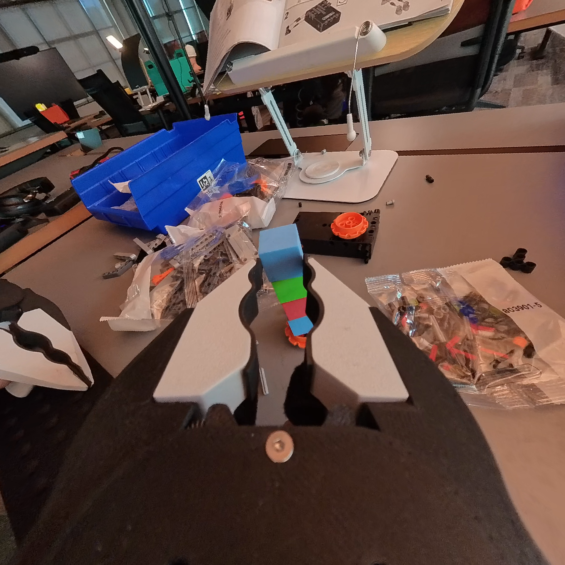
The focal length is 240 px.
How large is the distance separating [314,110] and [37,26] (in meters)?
7.285

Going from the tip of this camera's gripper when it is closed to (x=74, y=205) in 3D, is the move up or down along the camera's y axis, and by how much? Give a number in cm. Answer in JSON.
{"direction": "up", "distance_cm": 17.1}

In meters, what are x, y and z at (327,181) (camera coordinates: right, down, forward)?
(0.076, -0.172, 0.401)

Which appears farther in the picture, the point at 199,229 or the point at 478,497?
the point at 199,229

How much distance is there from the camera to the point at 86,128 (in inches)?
135.79

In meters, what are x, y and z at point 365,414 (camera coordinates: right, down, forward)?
(0.022, 0.035, 0.063)

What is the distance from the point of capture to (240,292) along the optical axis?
0.101 m

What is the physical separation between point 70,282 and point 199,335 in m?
0.462

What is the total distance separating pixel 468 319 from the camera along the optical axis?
193 millimetres

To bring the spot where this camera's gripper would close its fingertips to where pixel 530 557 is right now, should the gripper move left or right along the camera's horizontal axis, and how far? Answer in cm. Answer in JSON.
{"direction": "right", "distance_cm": 4.1}

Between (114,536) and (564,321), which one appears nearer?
(114,536)

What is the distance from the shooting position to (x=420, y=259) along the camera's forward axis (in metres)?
0.254

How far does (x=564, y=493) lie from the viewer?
0.127 m

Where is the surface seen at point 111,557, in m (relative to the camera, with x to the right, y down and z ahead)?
(-0.026, 0.043, 0.037)

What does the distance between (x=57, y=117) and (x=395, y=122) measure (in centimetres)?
652.7

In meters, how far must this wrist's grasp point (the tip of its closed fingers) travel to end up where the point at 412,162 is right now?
0.362

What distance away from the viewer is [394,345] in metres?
0.078

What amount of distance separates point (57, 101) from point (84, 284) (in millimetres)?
6748

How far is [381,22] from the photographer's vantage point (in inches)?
9.23

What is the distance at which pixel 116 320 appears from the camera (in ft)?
0.830

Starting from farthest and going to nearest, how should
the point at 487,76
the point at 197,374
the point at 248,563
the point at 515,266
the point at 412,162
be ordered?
the point at 487,76 > the point at 412,162 > the point at 515,266 > the point at 197,374 > the point at 248,563

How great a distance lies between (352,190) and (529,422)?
1.055 ft

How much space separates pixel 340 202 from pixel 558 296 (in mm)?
255

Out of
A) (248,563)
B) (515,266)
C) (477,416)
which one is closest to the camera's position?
(248,563)

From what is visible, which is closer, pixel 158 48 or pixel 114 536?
pixel 114 536

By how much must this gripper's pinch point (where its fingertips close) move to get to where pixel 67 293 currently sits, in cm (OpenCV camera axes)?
(-35.0, 3.2, 23.2)

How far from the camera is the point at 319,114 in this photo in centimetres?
185.0
